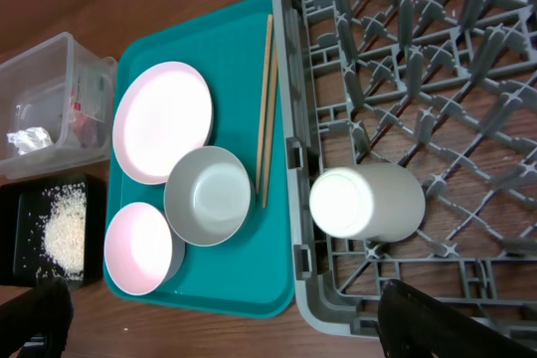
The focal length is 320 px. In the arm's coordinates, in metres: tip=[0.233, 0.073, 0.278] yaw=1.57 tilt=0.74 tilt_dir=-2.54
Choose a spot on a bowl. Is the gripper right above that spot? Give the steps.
Bowl: pixel (210, 198)
Going straight down, the gripper lands at: (346, 250)
Offset right in the picture ≈ -0.170 m
Offset up in the picture ≈ 0.062 m
Picture right, in the arm's axes = (cos(yaw), sin(yaw)) = (cos(1.57), sin(1.57)) = (0.001, 1.000)
Picture up, in the arm's axes = (-sin(yaw), cos(yaw)) = (-1.000, 0.001)
Move = offset right · picture right + offset up · picture up = -0.170 · (0.001, 1.000) + 0.062 · (-1.000, 0.001) = (-0.062, -0.170) m
Target = tip + move = (0.233, 0.073) + (-0.062, -0.170) = (0.171, -0.097) m
Length of the move = √((-0.062)² + (-0.170)²) = 0.181 m
Lined up (within 0.02 m)? 0.181 ≥ 0.02, so no
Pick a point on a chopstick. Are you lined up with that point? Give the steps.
Chopstick: pixel (261, 143)
Going straight down, the gripper lands at: (346, 250)
Offset right in the picture ≈ -0.096 m
Offset up in the picture ≈ 0.128 m
Picture right, in the arm's axes = (cos(yaw), sin(yaw)) = (cos(1.57), sin(1.57)) = (0.001, 1.000)
Picture up, in the arm's axes = (-sin(yaw), cos(yaw)) = (-1.000, 0.001)
Move = offset right · picture right + offset up · picture up = -0.096 · (0.001, 1.000) + 0.128 · (-1.000, 0.001) = (-0.128, -0.096) m
Target = tip + move = (0.233, 0.073) + (-0.128, -0.096) = (0.105, -0.023) m
Length of the move = √((-0.128)² + (-0.096)²) = 0.160 m
Lined up (within 0.02 m)? 0.160 ≥ 0.02, so no
